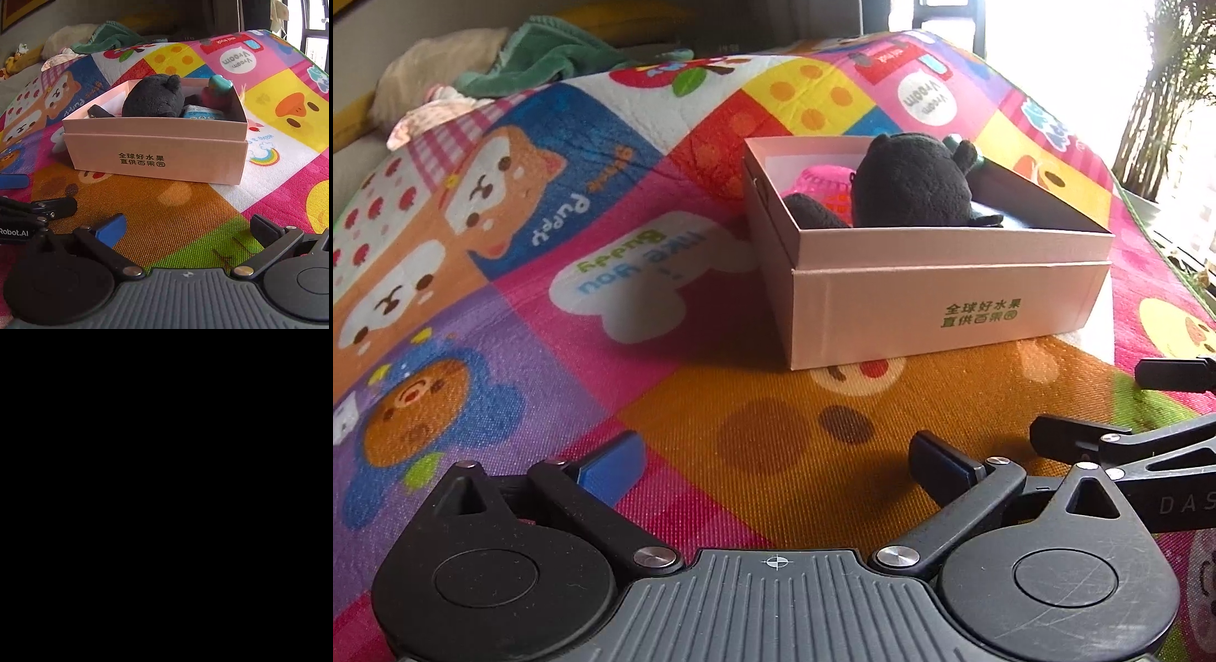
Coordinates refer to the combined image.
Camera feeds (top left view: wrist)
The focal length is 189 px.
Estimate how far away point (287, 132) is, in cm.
29.7
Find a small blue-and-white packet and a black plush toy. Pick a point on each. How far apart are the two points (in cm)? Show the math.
Small blue-and-white packet: pixel (201, 112), depth ≈ 22.2 cm
Black plush toy: pixel (155, 98), depth ≈ 19.5 cm
Difference across the image ≈ 5.3 cm
Depth difference = 22.2 - 19.5 = 2.7 cm
Total distance = √(difference across the image² + depth difference²) = √(5.3² + 2.7²) = 5.9 cm
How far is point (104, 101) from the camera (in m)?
0.255
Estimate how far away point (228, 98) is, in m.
0.267
